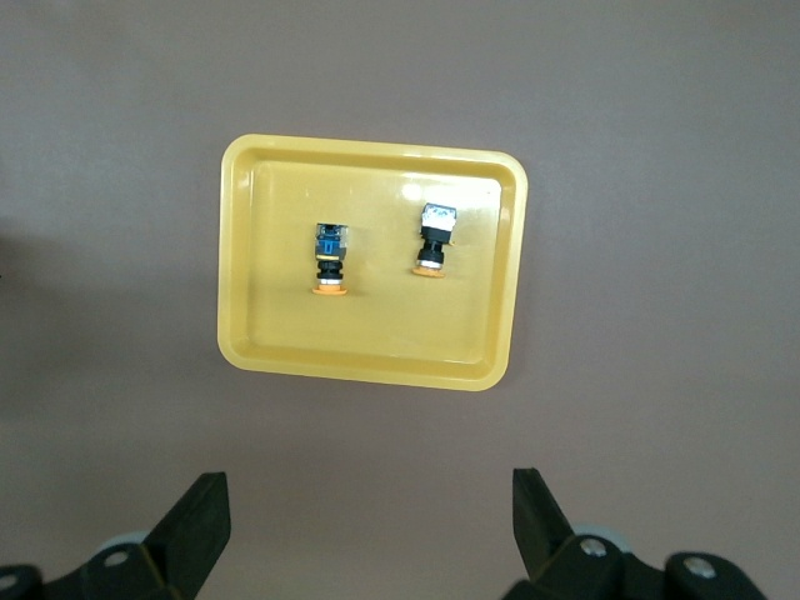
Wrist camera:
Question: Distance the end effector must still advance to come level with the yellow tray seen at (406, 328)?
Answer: 40.5 cm.

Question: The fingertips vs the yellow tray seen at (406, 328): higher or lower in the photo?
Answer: The fingertips are lower in the photo.

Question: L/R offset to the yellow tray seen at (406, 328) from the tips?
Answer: Estimate: 1.9 cm right.

